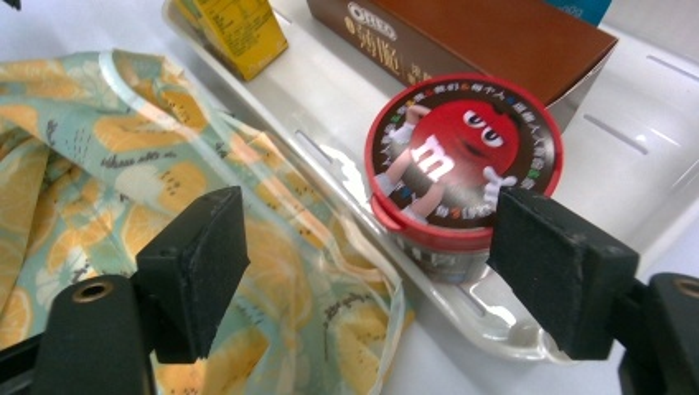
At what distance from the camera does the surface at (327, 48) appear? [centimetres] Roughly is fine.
~25 centimetres.
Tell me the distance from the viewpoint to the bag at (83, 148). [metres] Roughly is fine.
~0.15 metres.
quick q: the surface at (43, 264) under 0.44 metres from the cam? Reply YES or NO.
YES.
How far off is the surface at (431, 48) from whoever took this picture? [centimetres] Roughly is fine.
~17 centimetres.
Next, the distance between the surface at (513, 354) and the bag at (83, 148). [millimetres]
~192 millimetres.
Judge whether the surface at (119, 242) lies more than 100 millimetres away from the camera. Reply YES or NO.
YES.
